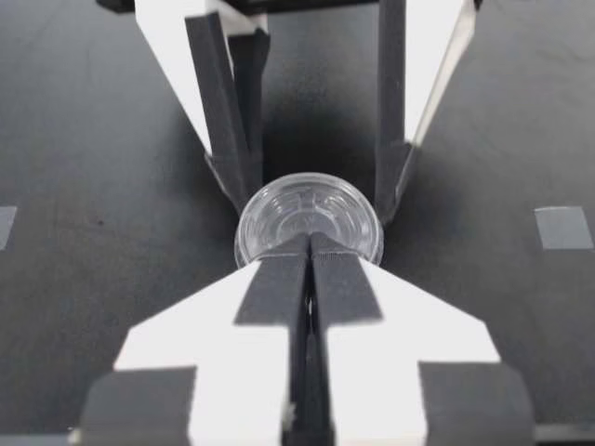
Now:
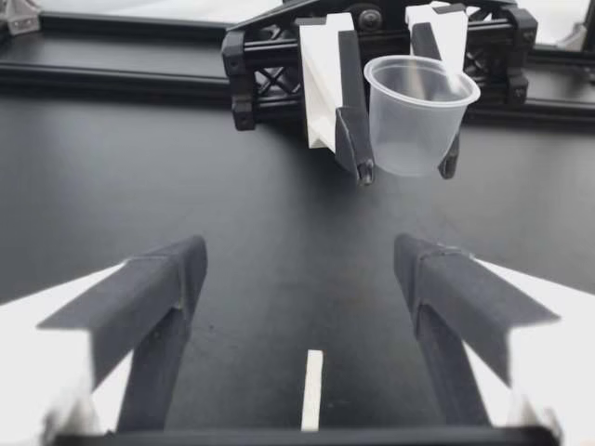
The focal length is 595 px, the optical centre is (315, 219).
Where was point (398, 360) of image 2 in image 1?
[418, 260]
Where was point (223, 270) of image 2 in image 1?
[117, 111]
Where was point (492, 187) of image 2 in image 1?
out of view
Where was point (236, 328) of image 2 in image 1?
[140, 219]
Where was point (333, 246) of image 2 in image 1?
[301, 52]
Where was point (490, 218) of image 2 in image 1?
out of view
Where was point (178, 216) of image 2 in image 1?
[39, 15]
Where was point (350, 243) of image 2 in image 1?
[330, 45]
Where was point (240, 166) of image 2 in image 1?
out of view
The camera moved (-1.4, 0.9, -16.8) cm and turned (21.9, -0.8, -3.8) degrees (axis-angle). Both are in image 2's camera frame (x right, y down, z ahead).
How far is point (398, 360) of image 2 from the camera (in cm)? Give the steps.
In image 1: (418, 260)
Lens distortion: small
With the camera's turn undone = (418, 260) rotated by (-21.9, 0.8, 3.8) degrees = (427, 516)
Shift in y = 516 - 360 = 156 px
Pixels from centre = 516 - 219 = 297 px
Depth = (focal length * move down - pixels from centre * move ahead) / shift = (595 * 0.9 - 297 * (-16.8)) / 156 = (535.5 - (-4989.6)) / 156 = 5525.1 / 156 = 35.4 cm
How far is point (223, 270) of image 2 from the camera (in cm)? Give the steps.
In image 1: (117, 111)
Lens distortion: small
With the camera's turn undone = (117, 111) rotated by (-21.9, 0.8, 3.8) degrees = (126, 328)
Shift in x = 126 - 223 = -97 px
Pixels from centre = 126 - 315 = -189 px
Depth = (focal length * move right - pixels from centre * move ahead) / shift = (595 * (-1.4) - (-189) * (-16.8)) / (-97) = (-833 - 3175.2) / (-97) = -4008.2 / (-97) = 41.3 cm
